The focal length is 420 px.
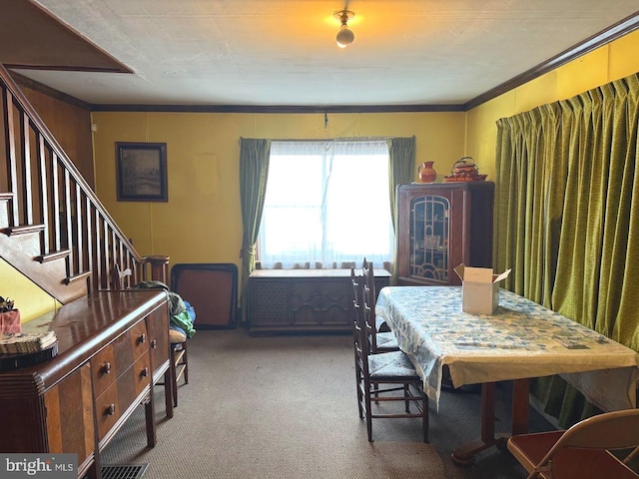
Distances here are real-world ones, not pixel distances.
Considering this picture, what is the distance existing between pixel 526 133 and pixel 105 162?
4.14 metres

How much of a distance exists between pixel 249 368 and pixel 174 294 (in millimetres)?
979

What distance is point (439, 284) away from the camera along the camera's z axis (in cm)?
389

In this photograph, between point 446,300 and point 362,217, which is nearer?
point 446,300

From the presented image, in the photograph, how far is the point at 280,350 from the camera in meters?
4.04

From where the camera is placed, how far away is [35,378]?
4.50 feet

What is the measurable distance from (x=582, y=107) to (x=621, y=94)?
320 mm

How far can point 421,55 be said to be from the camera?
9.52 feet

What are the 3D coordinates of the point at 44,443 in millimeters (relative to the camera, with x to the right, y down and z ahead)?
(-918, 682, 1402)

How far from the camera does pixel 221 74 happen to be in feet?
11.0

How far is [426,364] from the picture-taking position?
6.98 feet

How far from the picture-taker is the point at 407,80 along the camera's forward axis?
11.7ft

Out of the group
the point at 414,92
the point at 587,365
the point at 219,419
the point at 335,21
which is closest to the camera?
the point at 587,365

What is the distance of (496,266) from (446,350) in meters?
1.92

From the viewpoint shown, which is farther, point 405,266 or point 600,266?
point 405,266

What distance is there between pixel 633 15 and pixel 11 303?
10.7 feet

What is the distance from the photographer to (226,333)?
14.9ft

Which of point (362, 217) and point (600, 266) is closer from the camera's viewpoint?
point (600, 266)

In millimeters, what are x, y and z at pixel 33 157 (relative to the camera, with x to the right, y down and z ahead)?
(-2406, -693, 3533)

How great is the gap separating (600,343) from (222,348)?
314cm

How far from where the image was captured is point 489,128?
4.04 m

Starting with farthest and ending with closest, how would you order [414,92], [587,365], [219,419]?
[414,92]
[219,419]
[587,365]

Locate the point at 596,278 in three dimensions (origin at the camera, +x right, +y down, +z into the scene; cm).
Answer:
(161, 23, 243)
